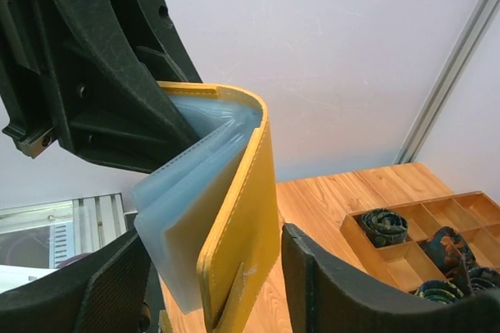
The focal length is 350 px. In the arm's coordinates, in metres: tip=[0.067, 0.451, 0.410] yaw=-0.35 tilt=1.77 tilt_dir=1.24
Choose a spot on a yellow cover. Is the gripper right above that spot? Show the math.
Yellow cover: pixel (240, 249)
Spot straight below the gripper: (217, 232)
Offset right in the image ≈ 0.009 m
Offset up in the image ≈ -0.016 m
Image right, in the arm's axes = (cos(yaw), sin(yaw)) = (cos(-0.35), sin(-0.35)) = (0.939, -0.343)
Image up, in the arm's axes = (-sin(yaw), cos(yaw)) = (0.343, 0.939)
Move = offset right × image right + offset up × image up = 0.009 × (0.939, -0.343) + (-0.016) × (0.343, 0.939) = (0.003, -0.018) m
Goal = tip + move = (0.067, 0.451) + (0.003, -0.018) = (0.070, 0.433) m
Distance to move = √(0.003² + (-0.018)²) = 0.018 m
Lined up (within 0.02 m)? 0.018 < 0.02, so yes
